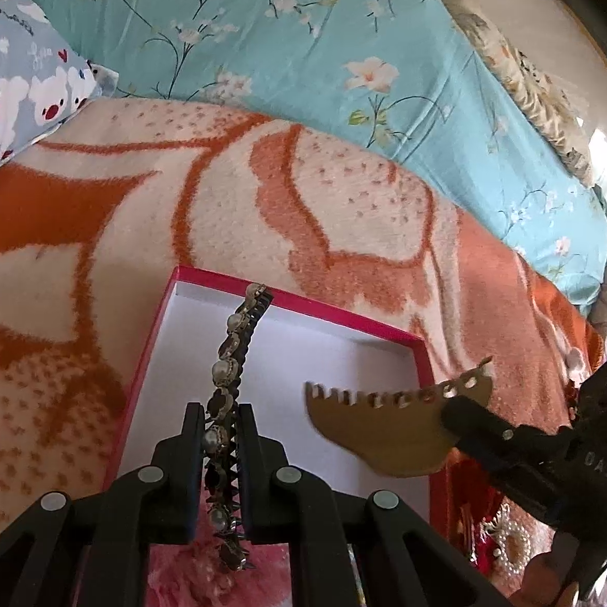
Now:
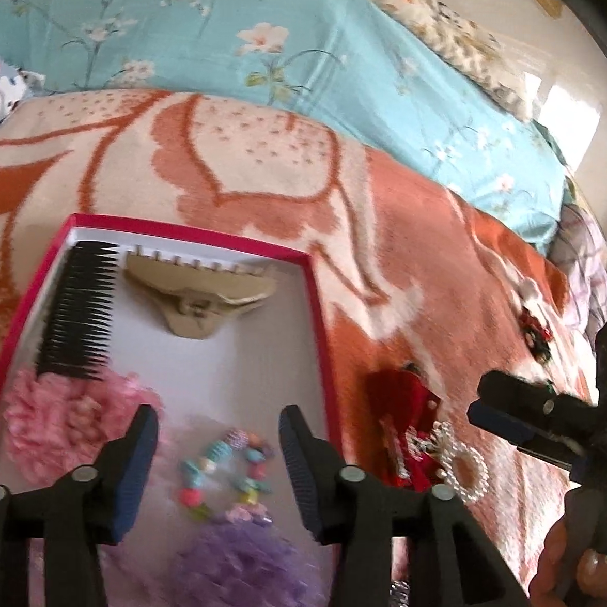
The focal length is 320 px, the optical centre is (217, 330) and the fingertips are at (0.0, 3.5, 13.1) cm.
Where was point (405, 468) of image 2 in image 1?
[475, 552]
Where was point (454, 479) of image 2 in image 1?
[506, 555]
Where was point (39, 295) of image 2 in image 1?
[143, 377]
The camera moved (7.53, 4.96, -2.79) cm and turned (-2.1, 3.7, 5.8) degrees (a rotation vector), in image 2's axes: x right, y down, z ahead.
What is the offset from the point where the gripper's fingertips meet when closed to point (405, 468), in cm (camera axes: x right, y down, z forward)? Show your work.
Same point in image 1: (475, 552)
Lens distortion: too large to triangulate
Depth ≈ 18.8 cm
Right of the camera ≈ 13.8 cm
Down from the camera ≈ 10.1 cm
From the fingertips = (right, down, depth) - fingertips = (13.8, 10.1, 18.8) - (0.0, 3.5, 13.1) = (13.8, 6.6, 5.7) cm
Would closing now pinch that exact spot? no
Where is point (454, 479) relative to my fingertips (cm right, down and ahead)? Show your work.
Same point in image 1: (506, 555)
Lens distortion: too large to triangulate
Depth ≈ 19.0 cm
Right of the camera ≈ 19.9 cm
Down from the camera ≈ 12.5 cm
From the fingertips = (right, down, depth) - fingertips = (19.9, 12.5, 19.0) - (0.0, 3.5, 13.1) = (19.9, 9.0, 5.9) cm
Would closing now pinch that exact spot? no
